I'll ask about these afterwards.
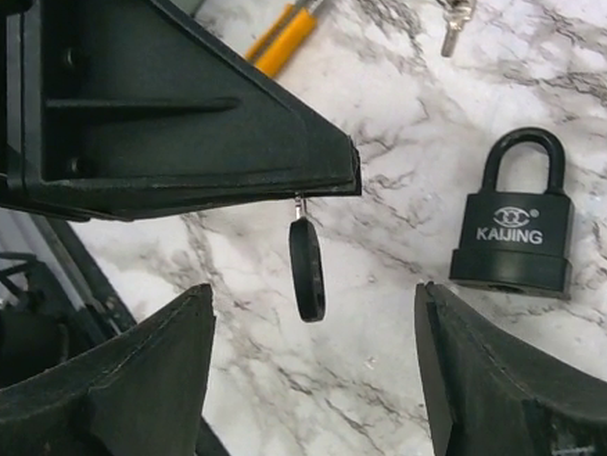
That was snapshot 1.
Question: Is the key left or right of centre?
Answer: Right.

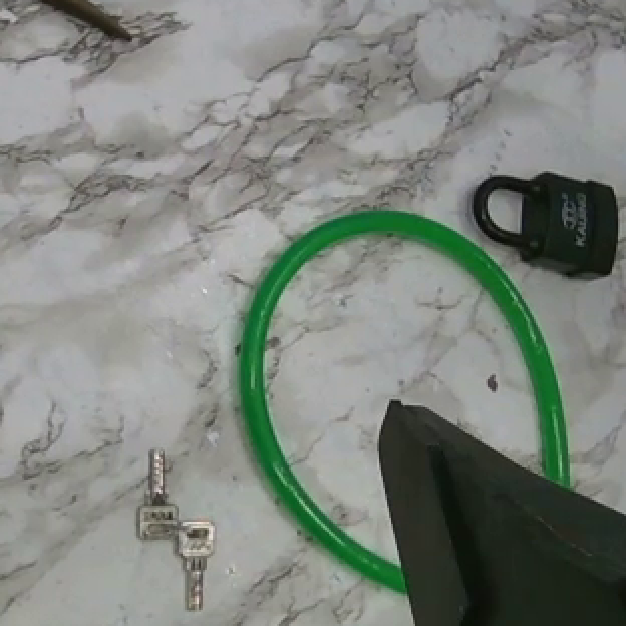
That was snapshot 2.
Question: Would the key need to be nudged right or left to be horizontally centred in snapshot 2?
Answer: Right.

